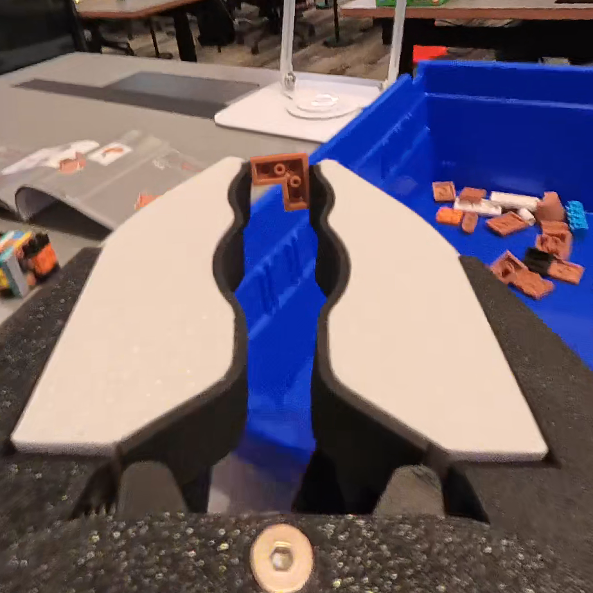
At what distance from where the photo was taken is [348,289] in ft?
0.292

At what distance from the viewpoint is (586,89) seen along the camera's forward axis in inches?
12.74

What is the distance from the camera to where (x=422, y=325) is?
8.4 centimetres

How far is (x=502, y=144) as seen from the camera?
0.369m

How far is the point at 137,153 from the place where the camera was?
458 millimetres

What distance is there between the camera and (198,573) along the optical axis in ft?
0.180

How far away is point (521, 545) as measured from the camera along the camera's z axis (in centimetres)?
5.8

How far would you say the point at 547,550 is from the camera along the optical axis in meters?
0.062
